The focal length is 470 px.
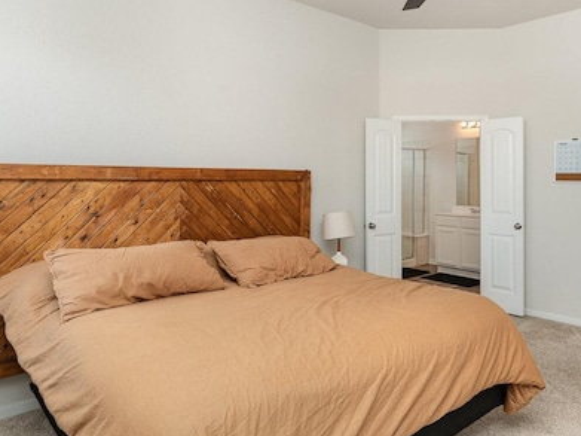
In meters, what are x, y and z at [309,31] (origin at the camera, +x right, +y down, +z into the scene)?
(0.19, -1.75, 4.34)

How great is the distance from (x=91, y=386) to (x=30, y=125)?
1914 millimetres

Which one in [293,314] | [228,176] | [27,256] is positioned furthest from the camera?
[228,176]

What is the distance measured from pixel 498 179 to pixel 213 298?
3.44 meters

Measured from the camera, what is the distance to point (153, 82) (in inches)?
137

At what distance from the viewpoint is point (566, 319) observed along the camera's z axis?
4.50 metres

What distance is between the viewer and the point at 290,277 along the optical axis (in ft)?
10.9

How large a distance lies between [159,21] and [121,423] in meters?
2.83

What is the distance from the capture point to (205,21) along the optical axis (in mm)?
3687

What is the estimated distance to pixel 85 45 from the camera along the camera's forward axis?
3.18 m

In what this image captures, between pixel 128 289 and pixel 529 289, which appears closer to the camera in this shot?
pixel 128 289

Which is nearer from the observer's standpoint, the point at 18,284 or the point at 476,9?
the point at 18,284

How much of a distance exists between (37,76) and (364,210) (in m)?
3.09

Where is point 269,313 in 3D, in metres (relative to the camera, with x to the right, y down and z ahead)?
(-0.10, 0.46, 2.40)

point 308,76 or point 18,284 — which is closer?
point 18,284

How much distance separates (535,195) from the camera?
4648 millimetres

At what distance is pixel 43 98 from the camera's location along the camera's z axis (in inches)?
121

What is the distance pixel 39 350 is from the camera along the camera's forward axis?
2.34 meters

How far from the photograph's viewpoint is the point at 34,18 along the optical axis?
118 inches

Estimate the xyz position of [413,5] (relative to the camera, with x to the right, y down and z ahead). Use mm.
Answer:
(747, -1288, 2726)

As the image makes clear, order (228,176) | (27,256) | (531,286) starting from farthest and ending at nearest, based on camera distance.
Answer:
(531,286)
(228,176)
(27,256)

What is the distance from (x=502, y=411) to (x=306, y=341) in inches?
61.9

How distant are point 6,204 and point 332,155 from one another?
2.72 metres
